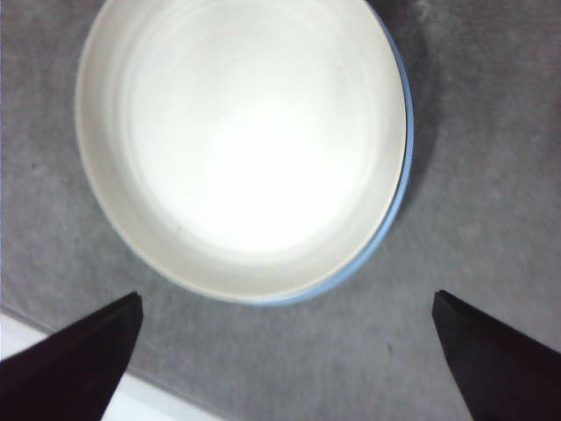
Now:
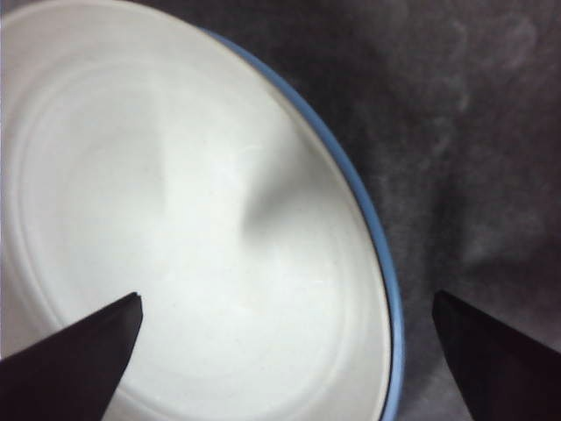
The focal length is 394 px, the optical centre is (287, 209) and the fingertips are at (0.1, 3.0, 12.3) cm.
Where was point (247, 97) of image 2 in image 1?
out of view
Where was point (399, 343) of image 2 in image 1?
[411, 130]
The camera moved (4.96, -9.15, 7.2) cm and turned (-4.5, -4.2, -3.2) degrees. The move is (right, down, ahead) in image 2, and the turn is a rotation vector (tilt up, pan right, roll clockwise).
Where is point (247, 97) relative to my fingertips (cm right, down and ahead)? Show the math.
Match in image 1: out of view, so can't triangulate
Estimated depth ~ 12.9 cm
Right of the camera = (x - centre x) * depth / focal length = (247 - 287) * 12.9 / 394 = -1.3 cm
Down from the camera = (y - centre y) * depth / focal length = (97 - 209) * 12.9 / 394 = -3.7 cm
From the fingertips = (right, down, depth) - fingertips = (-1.3, -3.7, 12.9) - (0.1, 3.0, 12.3) = (-1.4, -6.7, 0.6) cm
Between the fingers? no
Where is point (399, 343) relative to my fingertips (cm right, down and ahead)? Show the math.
Match in image 1: (411, 130)
Lens distortion: small
Without the rotation = (411, 130) rotated by (4.5, 4.2, 3.2) degrees = (452, 103)
Parallax in y = 103 - 343 = -240 px
Pixels from centre = 103 - 209 = -106 px
Depth = (focal length * move down - pixels from centre * move ahead) / parallax = (394 * (-9.15) - (-106) * 7.2) / (-240) = (-3605.1 - (-763.2)) / (-240) = -2841.9 / (-240) = 11.8 cm
Right of the camera = (x - centre x) * depth / focal length = (399 - 287) * 11.8 / 394 = 3.4 cm
Down from the camera = (y - centre y) * depth / focal length = (343 - 209) * 11.8 / 394 = 4.0 cm
From the fingertips = (right, down, depth) - fingertips = (3.4, 4.0, 11.8) - (0.1, 3.0, 12.3) = (3.3, 1.0, -0.5) cm
Between the fingers? maybe
